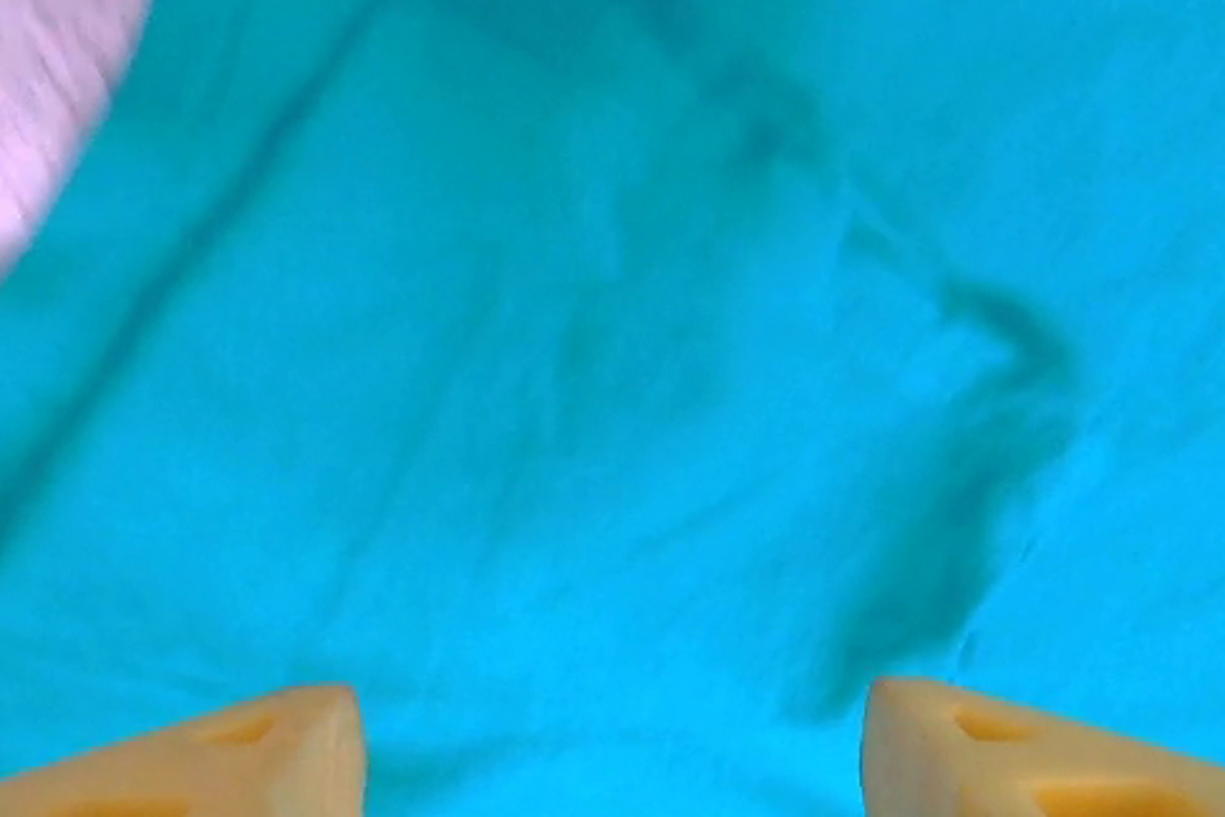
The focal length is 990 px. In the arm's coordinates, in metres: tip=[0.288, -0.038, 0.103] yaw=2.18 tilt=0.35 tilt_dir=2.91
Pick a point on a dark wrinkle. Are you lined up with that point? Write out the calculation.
Dark wrinkle: at (948, 490)
Where the gripper would land: (477, 456)
Gap right in the picture ≈ 0.098 m
Gap up in the picture ≈ -0.016 m
Picture right, in the arm's axes = (cos(yaw), sin(yaw)) = (cos(2.18), sin(2.18)) = (-0.572, 0.820)
Picture up, in the arm's axes = (-sin(yaw), cos(yaw)) = (-0.820, -0.572)
Move = gap right × picture right + gap up × picture up = 0.098 × (-0.572, 0.820) + (-0.016) × (-0.820, -0.572) = (-0.043, 0.090) m
New position = tip + move = (0.288, -0.038) + (-0.043, 0.090) = (0.245, 0.052) m
Distance to move = √((-0.043)² + 0.090²) = 0.100 m
Lined up (within 0.02 m)? 0.100 ≥ 0.02, so no
